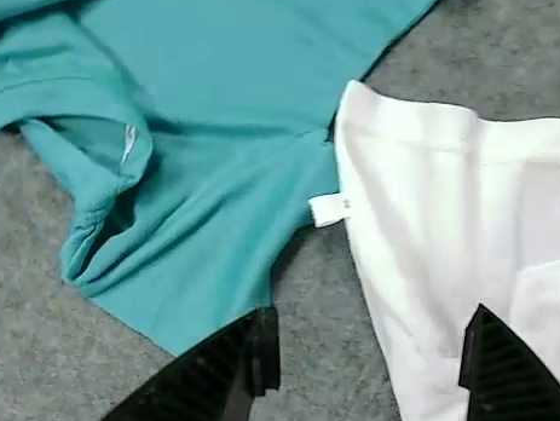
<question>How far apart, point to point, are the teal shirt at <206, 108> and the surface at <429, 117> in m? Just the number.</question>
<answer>0.106</answer>
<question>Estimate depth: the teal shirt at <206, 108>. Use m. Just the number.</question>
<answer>0.268</answer>
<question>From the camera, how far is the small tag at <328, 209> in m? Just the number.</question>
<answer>0.259</answer>
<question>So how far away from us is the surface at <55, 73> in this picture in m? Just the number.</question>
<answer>0.289</answer>
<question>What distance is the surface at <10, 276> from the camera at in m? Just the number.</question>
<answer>0.285</answer>
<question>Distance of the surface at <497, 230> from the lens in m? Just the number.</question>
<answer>0.249</answer>
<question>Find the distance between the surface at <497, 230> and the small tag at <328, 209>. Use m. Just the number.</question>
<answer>0.078</answer>
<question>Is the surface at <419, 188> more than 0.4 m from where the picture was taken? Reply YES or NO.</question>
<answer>NO</answer>
